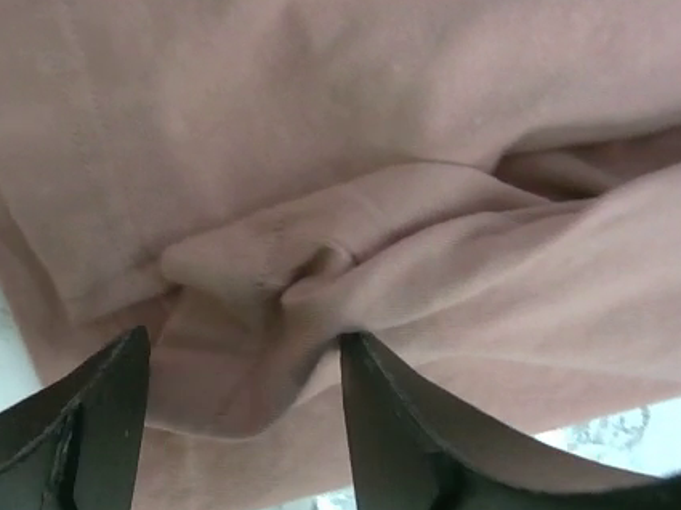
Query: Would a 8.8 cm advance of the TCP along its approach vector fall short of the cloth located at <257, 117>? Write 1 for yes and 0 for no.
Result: 0
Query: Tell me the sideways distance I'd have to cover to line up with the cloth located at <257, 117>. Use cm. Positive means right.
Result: +0.4
